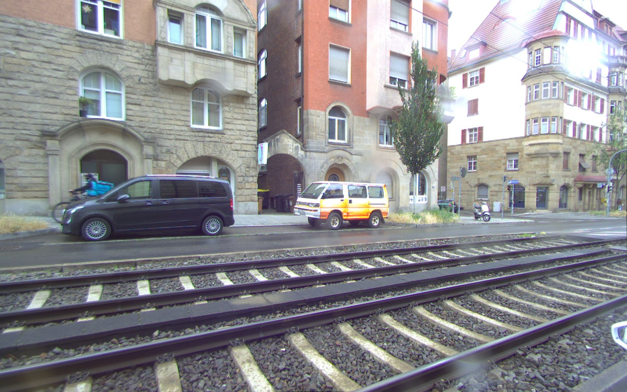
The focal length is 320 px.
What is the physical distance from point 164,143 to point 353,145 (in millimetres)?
10420

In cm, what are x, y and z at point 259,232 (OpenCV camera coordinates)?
(-196, 114, 1117)

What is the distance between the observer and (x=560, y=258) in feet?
27.0

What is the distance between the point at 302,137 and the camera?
18.3 meters

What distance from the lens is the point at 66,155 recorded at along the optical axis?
12383 millimetres

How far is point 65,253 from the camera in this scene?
682 centimetres

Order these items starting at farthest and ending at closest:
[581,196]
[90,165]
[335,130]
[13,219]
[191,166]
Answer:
1. [581,196]
2. [335,130]
3. [191,166]
4. [90,165]
5. [13,219]

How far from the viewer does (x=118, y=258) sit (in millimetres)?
9300

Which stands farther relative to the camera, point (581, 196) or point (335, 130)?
point (581, 196)

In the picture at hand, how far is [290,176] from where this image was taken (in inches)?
773

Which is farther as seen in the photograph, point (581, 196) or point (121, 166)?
point (581, 196)

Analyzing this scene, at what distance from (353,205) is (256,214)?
4938mm

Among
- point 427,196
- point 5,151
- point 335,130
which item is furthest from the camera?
point 427,196

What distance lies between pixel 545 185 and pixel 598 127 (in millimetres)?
12890

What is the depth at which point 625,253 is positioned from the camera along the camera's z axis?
9.24 meters

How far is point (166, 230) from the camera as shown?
1072 centimetres

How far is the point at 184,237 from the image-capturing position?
9.80 m

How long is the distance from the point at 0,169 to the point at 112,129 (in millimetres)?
3847

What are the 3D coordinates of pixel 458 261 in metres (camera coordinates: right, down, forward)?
(3.41, 1.46, 7.73)

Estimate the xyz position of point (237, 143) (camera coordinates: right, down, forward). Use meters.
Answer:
(-3.83, -2.56, 15.76)

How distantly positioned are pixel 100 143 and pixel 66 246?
650 cm

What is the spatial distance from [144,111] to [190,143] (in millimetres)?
2162

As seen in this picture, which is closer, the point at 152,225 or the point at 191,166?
the point at 152,225
